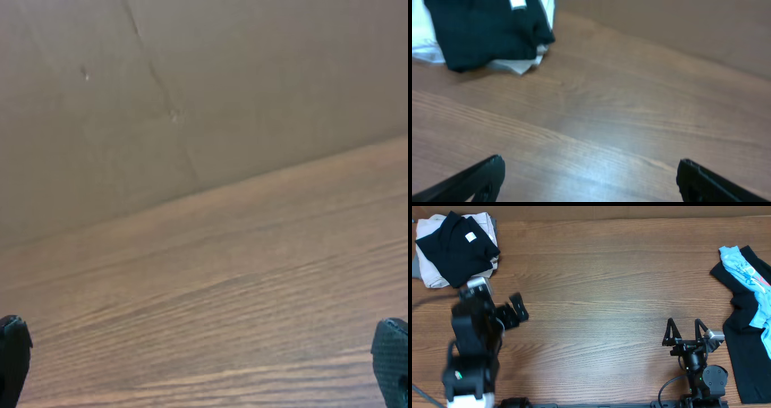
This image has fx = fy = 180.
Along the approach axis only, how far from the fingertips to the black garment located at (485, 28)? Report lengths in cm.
30.1 cm
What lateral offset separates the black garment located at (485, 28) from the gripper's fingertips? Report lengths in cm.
left by 20.4 cm
